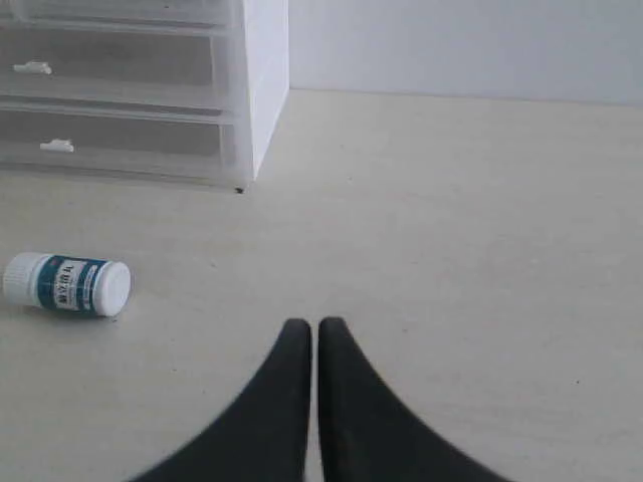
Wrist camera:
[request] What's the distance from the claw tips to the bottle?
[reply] 264 millimeters
